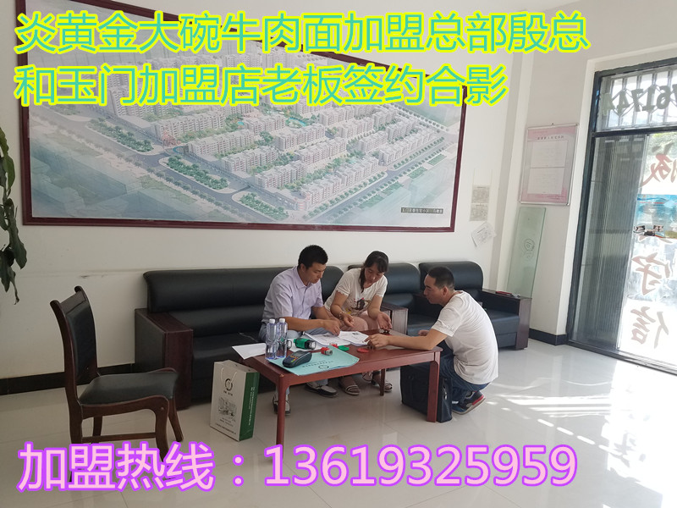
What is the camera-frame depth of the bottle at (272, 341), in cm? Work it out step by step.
Edge pixels: (271, 318), (271, 359)
Real size across the line of sight ≈ 23.7 cm
Apparent size = 359 − 318 = 41 px
Focal length ≈ 510 px
Depth = focal length × real size / apparent size = 510 × 23.7 / 41 = 294.8 cm
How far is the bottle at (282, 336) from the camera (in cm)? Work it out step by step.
Edge pixels: (283, 318), (281, 357)
Real size across the line of sight ≈ 23.7 cm
Apparent size = √((283 − 281)² + (357 − 318)²) = 39 px
Depth = focal length × real size / apparent size = 510 × 23.7 / 39 = 309.9 cm
